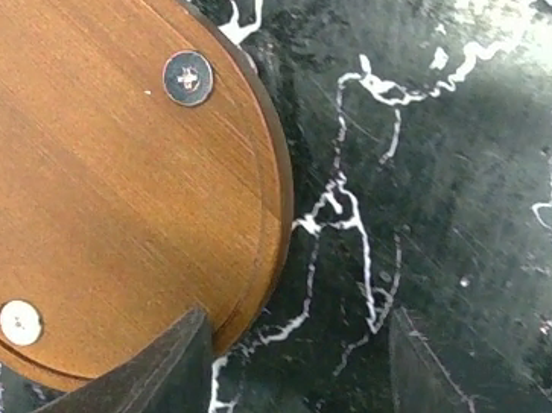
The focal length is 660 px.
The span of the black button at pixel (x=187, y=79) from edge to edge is 0.4 inches.
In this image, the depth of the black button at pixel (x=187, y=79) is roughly 5.6 inches.
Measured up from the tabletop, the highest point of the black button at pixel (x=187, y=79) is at 1.0 inches.
